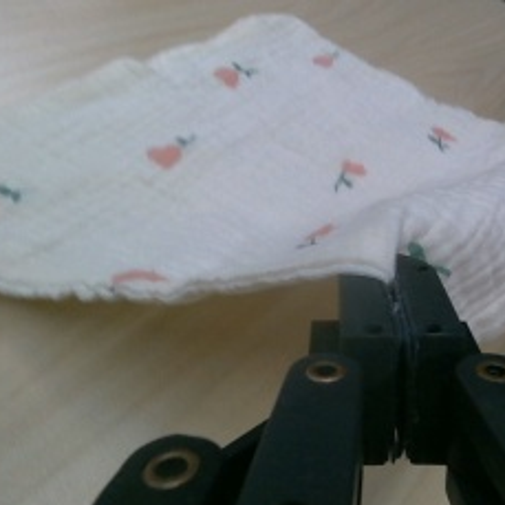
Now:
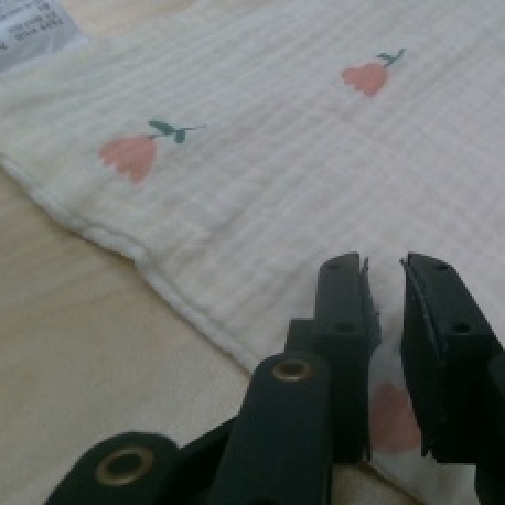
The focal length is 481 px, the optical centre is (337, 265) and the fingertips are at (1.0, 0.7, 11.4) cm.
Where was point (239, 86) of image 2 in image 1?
[67, 161]
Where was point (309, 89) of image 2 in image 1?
[121, 163]
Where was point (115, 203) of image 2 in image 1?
out of view
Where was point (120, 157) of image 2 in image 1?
out of view
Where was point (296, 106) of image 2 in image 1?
[110, 175]
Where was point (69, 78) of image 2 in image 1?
out of view
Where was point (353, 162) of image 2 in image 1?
[150, 212]
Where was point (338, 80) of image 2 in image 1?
[144, 157]
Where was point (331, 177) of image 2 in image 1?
[132, 223]
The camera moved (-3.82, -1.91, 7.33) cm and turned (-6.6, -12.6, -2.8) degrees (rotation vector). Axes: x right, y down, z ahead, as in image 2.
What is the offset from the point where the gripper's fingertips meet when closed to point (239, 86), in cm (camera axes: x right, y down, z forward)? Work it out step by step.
Same point in image 1: (67, 161)
Lens distortion: too large to triangulate
Depth by eye ≈ 15.3 cm
Right of the camera = (x - centre x) · depth / focal length = (239 - 337) · 15.3 / 481 = -3.1 cm
Down from the camera = (y - centre y) · depth / focal length = (86 - 265) · 15.3 / 481 = -5.7 cm
Offset = (right, down, depth) - fingertips = (-3.1, -5.7, 15.3) - (1.0, 0.7, 11.4) = (-4.1, -6.4, 3.9) cm
Between the fingers? no
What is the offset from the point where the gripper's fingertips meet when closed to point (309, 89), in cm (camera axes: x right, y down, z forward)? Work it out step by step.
Same point in image 1: (121, 163)
Lens distortion: small
Corrected for the turn = (121, 163) rotated by (6.6, 12.6, 2.8) degrees = (240, 105)
Shift in x = 240 - 309 = -69 px
Pixels from centre = 240 - 337 = -97 px
Depth = (focal length · move right - pixels from centre · move ahead) / shift = (481 · (-3.82) - (-97) · 7.33) / (-69) = (-1837.42 - (-711.01)) / (-69) = -1126.41 / (-69) = 16.3 cm
Right of the camera = (x - centre x) · depth / focal length = (309 - 337) · 16.3 / 481 = -0.9 cm
Down from the camera = (y - centre y) · depth / focal length = (89 - 265) · 16.3 / 481 = -6.0 cm
Offset = (right, down, depth) - fingertips = (-0.9, -6.0, 16.3) - (1.0, 0.7, 11.4) = (-1.9, -6.7, 4.9) cm
Between the fingers? no
